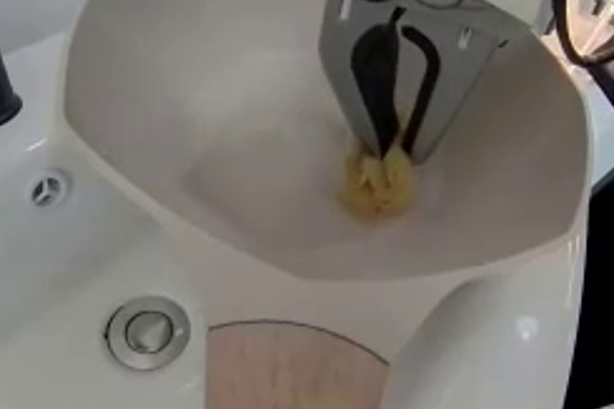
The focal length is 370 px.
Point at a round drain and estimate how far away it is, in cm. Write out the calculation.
Pixel: (146, 334)
Opposite edges: (147, 299), (147, 370)
Span in pixels = 370 - 299 = 71 px
Physical span ≈ 5.1 cm
Distance from the camera = focal length · physical span / span in pixels = 370 · 5.1 / 71 = 26.6 cm
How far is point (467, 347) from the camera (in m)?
0.15
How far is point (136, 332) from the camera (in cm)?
25.6
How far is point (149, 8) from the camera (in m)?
0.24
